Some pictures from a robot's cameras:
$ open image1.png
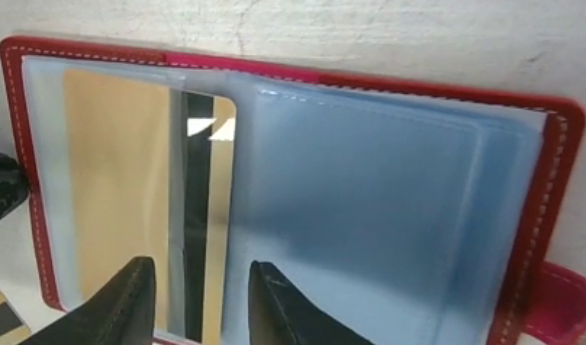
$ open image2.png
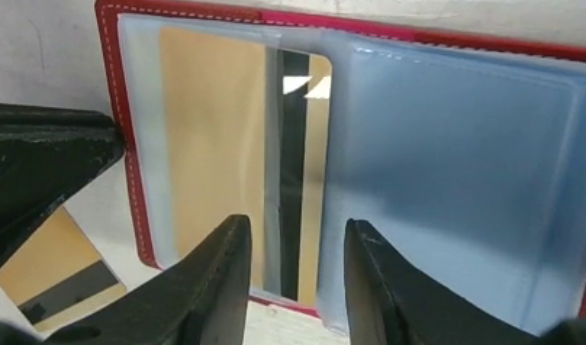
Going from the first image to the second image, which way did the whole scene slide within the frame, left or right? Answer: Right.
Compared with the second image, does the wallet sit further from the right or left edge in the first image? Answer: Right.
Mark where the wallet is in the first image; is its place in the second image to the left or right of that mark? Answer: Right.
